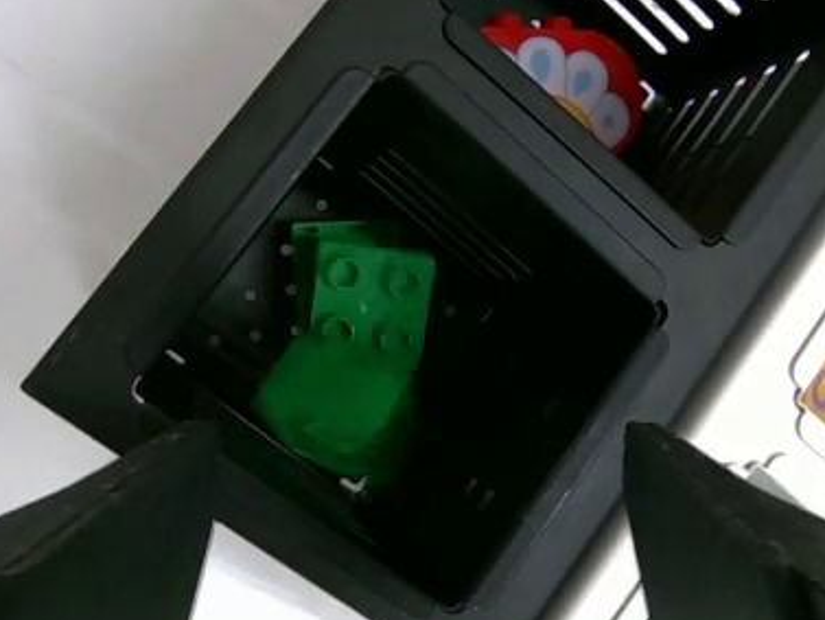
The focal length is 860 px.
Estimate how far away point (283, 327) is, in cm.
25.9
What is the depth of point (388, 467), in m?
0.236
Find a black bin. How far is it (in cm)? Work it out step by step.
Position in the image: (600, 274)
Edges: (308, 28), (734, 336)
Apparent span = sqrt((734 - 308)^2 + (336 - 28)^2) = 526 px
Real span ≈ 10.6 cm
Depth = focal length * real span / apparent span = 860 * 10.6 / 526 = 17.3 cm
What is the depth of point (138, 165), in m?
0.269
